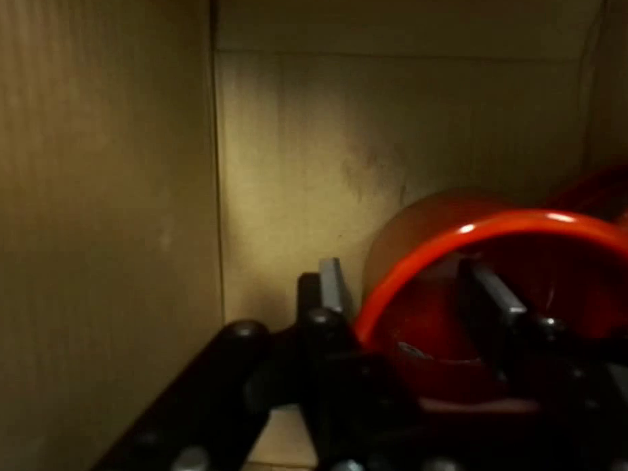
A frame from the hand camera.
### Estimate depth: pixel [204, 400].
9.4 centimetres

### whether pixel [579, 13] is farther from the viewer than pixel [127, 154]
Yes

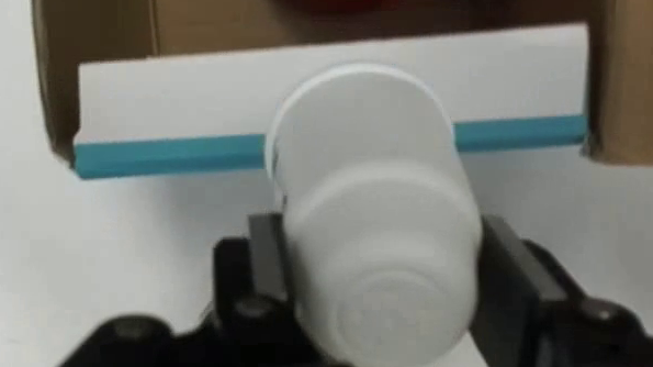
### Estimate depth: pixel [470, 30].
37.7 centimetres

### whether pixel [560, 243] is farther from the viewer than the shaker located at [380, 234]
Yes

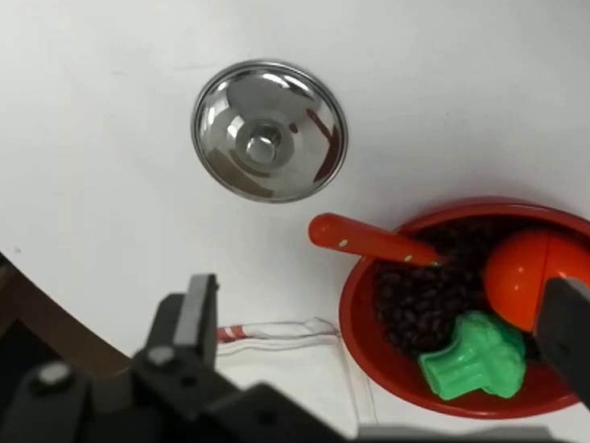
### Estimate depth: the red utensil handle located at [364, 241].
26.8 centimetres

### whether pixel [89, 182] is farther from the viewer than pixel [68, 399]
Yes

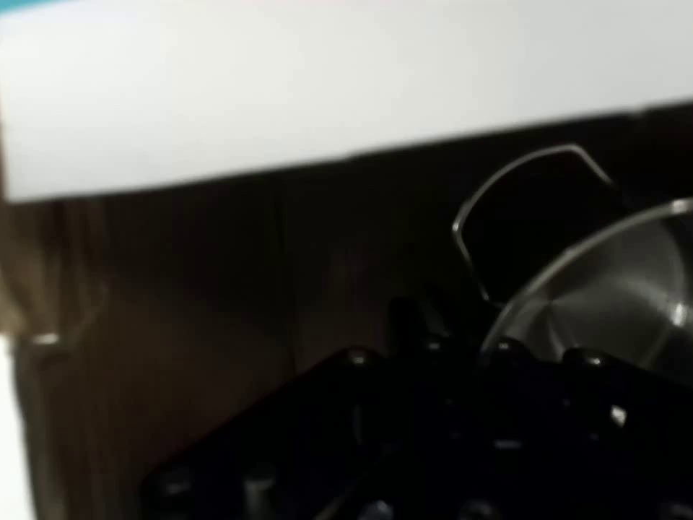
### Estimate depth: pixel [478, 361].
12.6 centimetres

### whether pixel [497, 342] is farther from the viewer than pixel [359, 336]
No

